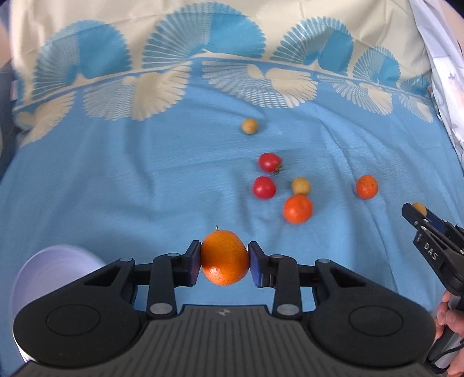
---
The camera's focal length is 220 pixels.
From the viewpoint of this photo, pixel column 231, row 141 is 13 inches away.
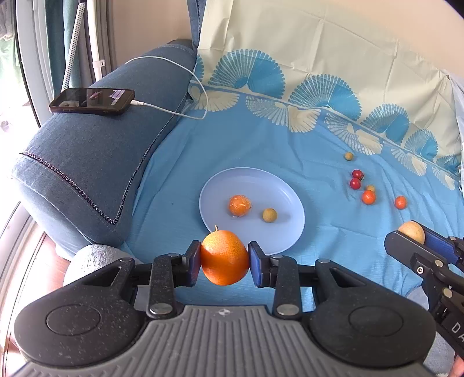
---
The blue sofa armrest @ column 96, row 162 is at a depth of 10 inches.
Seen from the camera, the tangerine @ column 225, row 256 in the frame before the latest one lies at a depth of 5 inches.
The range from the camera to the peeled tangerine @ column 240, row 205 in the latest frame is 15 inches.
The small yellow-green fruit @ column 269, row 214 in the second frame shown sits 15 inches from the camera.
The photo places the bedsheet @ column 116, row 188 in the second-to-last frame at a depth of 11 inches.
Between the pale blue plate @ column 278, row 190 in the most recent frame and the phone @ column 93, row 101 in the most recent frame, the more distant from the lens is the pale blue plate.
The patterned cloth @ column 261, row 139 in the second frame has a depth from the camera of 22 inches.
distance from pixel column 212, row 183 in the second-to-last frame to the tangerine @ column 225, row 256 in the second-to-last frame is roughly 7 inches
